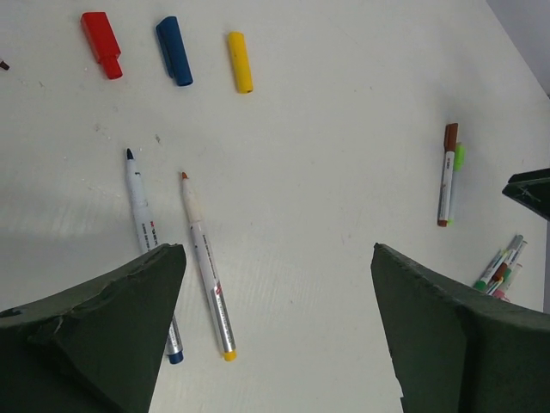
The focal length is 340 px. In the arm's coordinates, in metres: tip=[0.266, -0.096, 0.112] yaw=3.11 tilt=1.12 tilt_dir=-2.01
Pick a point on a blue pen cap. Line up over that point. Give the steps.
Blue pen cap: at (168, 33)
Spot straight below the gripper: (186, 247)
Offset right in the image: about -0.023 m
Offset up in the image: about 0.133 m
Image right, in the arm's axes = (cos(yaw), sin(yaw)) = (cos(3.11), sin(3.11)) = (-1.000, 0.032)
Image up, in the arm's axes = (-sin(yaw), cos(yaw)) = (-0.032, -1.000)
Move = offset right * image right + offset up * image up = -0.023 * (-1.000, 0.032) + 0.133 * (-0.032, -1.000) = (0.019, -0.134) m
Goal = tip + move = (0.266, -0.096) + (0.019, -0.134) = (0.285, -0.230) m
Distance to move = sqrt(0.019^2 + (-0.134)^2) = 0.135 m
Lined up to begin with (within 0.02 m)? 0.135 >= 0.02, so no
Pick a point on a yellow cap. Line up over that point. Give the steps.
Yellow cap: at (229, 356)
Spot straight below the gripper: (186, 247)
Offset right in the image: about 0.032 m
Offset up in the image: about -0.076 m
Image right, in the arm's axes = (cos(yaw), sin(yaw)) = (cos(3.11), sin(3.11)) = (-1.000, 0.032)
Image up, in the arm's axes = (-sin(yaw), cos(yaw)) = (-0.032, -1.000)
Move = offset right * image right + offset up * image up = 0.032 * (-1.000, 0.032) + (-0.076) * (-0.032, -1.000) = (-0.030, 0.077) m
Goal = tip + move = (0.266, -0.096) + (-0.030, 0.077) = (0.236, -0.019) m
Distance to move = sqrt((-0.030)^2 + 0.077^2) = 0.083 m
Lined up to begin with (within 0.02 m)? 0.083 >= 0.02, so no
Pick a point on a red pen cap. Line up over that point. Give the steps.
Red pen cap: at (96, 26)
Spot straight below the gripper: (186, 247)
Offset right in the image: about -0.064 m
Offset up in the image: about 0.121 m
Image right, in the arm's axes = (cos(yaw), sin(yaw)) = (cos(3.11), sin(3.11)) = (-1.000, 0.032)
Image up, in the arm's axes = (-sin(yaw), cos(yaw)) = (-0.032, -1.000)
Move = offset right * image right + offset up * image up = -0.064 * (-1.000, 0.032) + 0.121 * (-0.032, -1.000) = (0.060, -0.123) m
Goal = tip + move = (0.266, -0.096) + (0.060, -0.123) = (0.326, -0.219) m
Distance to move = sqrt(0.060^2 + (-0.123)^2) = 0.137 m
Lined up to begin with (within 0.02 m)? 0.137 >= 0.02, so no
